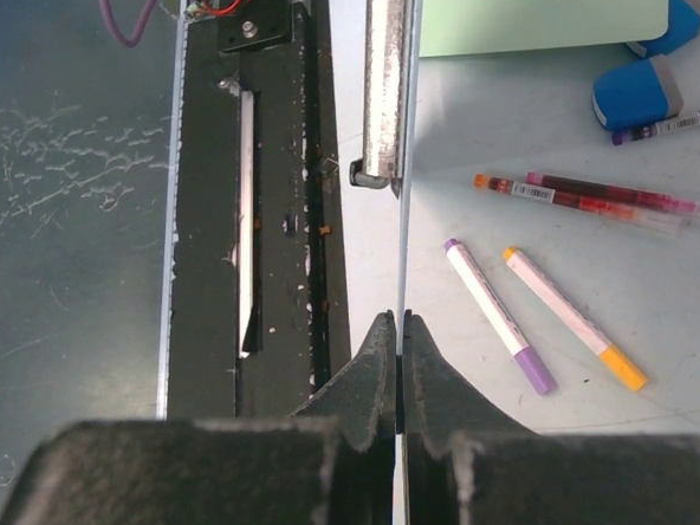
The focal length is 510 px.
Q: What depth does the camera see the spot at pixel (615, 328) at, in millimeters? Answer in a sentence.
A: The spot at pixel (615, 328) sits about 317 mm away.
Q: What depth does the camera see the orange marker seen at (574, 318) at, in millimeters? Answer in a sentence.
A: The orange marker seen at (574, 318) sits about 318 mm away.
Q: What depth does the camera see the spot at pixel (293, 291) at, in millimeters? Answer in a sentence.
A: The spot at pixel (293, 291) sits about 398 mm away.
Q: What depth does the camera see the spot at pixel (632, 150) at, in millimeters? Answer in a sentence.
A: The spot at pixel (632, 150) sits about 344 mm away.
Q: What depth does the camera see the spot at pixel (309, 345) at, in millimeters? Answer in a sentence.
A: The spot at pixel (309, 345) sits about 381 mm away.
